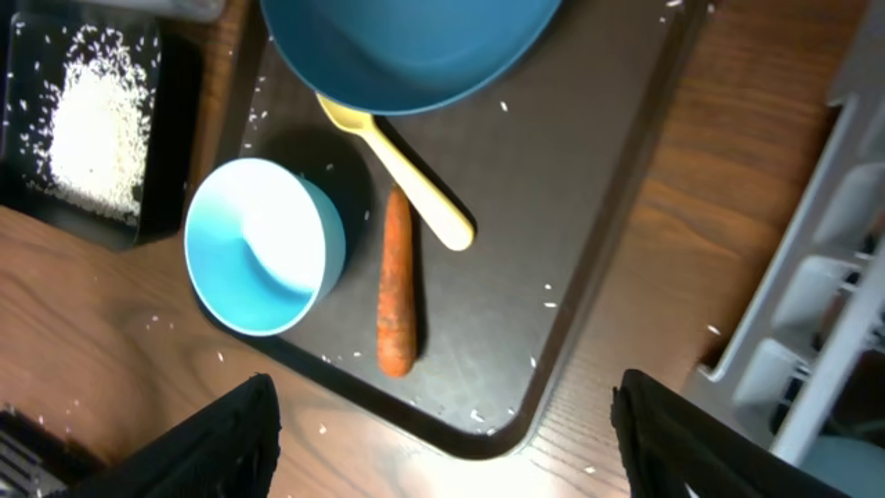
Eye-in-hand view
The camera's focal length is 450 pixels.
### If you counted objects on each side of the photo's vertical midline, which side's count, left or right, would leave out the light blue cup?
right

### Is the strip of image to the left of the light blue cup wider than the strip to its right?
no

